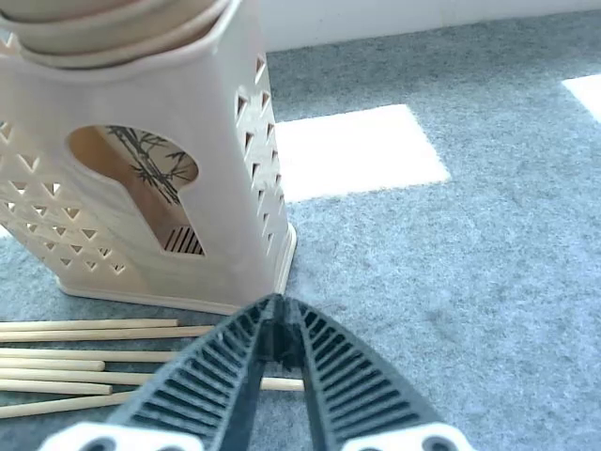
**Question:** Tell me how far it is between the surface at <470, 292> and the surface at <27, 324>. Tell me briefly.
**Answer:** About 25.4 cm, straight-line.

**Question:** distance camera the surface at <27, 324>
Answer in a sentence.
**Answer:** Its depth is about 24.1 cm.

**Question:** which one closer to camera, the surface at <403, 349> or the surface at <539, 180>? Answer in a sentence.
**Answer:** Pretty sure it's the surface at <403, 349>.

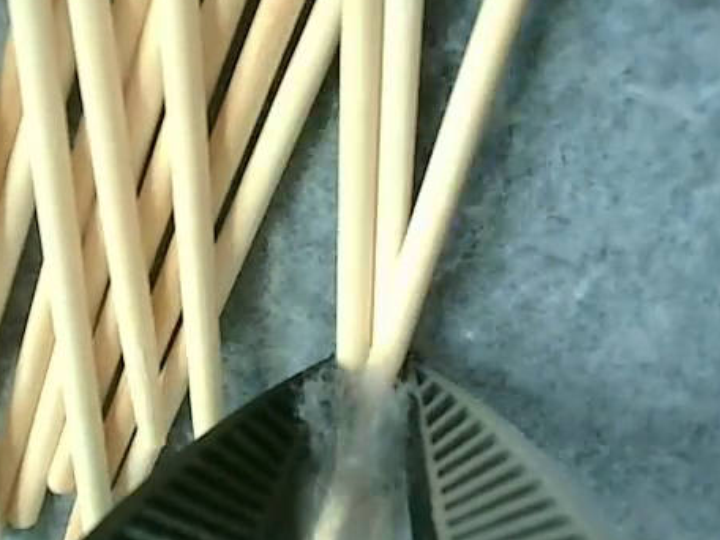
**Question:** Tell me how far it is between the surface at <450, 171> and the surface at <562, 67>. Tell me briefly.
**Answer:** About 2.2 cm, straight-line.

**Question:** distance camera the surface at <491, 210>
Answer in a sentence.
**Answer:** Its depth is about 11.1 cm.

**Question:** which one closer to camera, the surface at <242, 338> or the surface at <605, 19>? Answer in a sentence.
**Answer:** Pretty sure it's the surface at <605, 19>.

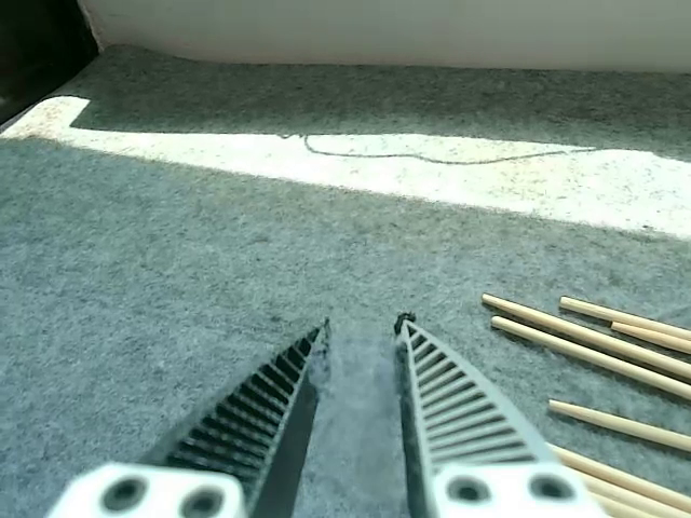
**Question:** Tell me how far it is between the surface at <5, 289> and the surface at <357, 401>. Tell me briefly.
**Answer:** About 23.6 cm, straight-line.

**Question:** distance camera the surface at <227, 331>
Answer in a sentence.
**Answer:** Its depth is about 26.0 cm.

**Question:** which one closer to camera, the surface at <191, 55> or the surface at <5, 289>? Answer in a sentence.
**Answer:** Pretty sure it's the surface at <5, 289>.

